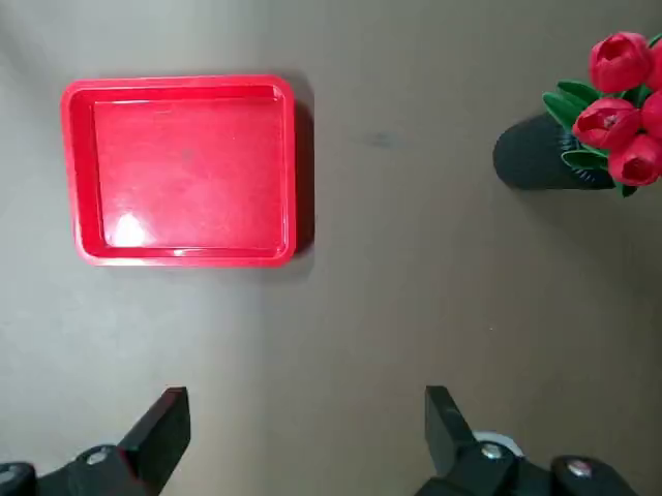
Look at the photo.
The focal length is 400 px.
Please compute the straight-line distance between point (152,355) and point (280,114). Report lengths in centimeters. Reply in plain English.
The distance is about 42.6 centimetres.

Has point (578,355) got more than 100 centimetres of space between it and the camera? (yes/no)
No

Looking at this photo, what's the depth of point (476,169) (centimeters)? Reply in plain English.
56.5 centimetres from the camera.

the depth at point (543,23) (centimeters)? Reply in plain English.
That's 53.3 centimetres.

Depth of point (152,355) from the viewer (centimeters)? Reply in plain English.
That's 63.6 centimetres.

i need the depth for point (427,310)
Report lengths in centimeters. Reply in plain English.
59.9 centimetres or so.

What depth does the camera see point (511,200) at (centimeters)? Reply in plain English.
The depth is 56.9 centimetres.

